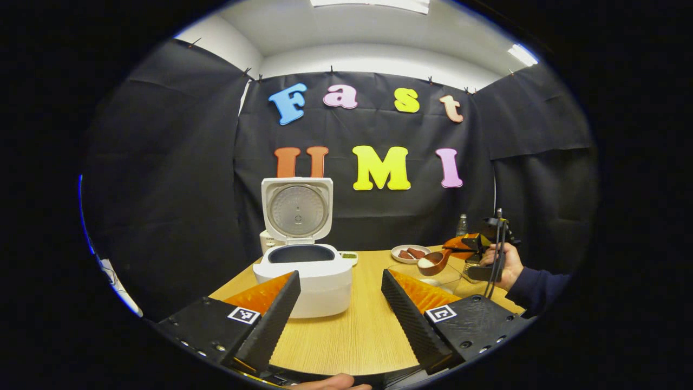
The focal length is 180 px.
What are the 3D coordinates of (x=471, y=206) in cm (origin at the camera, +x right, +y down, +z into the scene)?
(88.0, 6.5, 99.5)

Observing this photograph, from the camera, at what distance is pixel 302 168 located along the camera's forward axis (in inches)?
37.57

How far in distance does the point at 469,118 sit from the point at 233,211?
1798mm

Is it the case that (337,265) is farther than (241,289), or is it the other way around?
(241,289)

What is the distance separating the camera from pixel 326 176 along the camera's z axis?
973 mm

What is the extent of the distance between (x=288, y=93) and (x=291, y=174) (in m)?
0.652

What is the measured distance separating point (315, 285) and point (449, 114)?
1.385 metres

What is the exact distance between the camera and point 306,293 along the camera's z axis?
0.290m

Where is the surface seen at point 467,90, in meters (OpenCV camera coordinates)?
(1.073, -1.096, 0.953)

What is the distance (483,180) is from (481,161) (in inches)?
6.50

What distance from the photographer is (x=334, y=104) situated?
37.33 inches

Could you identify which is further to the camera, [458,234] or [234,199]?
[234,199]

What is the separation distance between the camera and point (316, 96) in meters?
0.933

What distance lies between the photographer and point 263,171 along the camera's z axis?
0.914 meters

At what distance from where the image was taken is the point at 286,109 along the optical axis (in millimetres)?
920

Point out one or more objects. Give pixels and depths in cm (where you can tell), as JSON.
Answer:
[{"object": "clear container", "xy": [435, 280]}, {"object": "small plate", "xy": [409, 253], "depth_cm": 78.2}, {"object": "rice cooker", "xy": [303, 277], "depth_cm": 28.7}]

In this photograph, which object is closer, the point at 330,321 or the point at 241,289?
the point at 330,321

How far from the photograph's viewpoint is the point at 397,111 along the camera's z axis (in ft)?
3.214
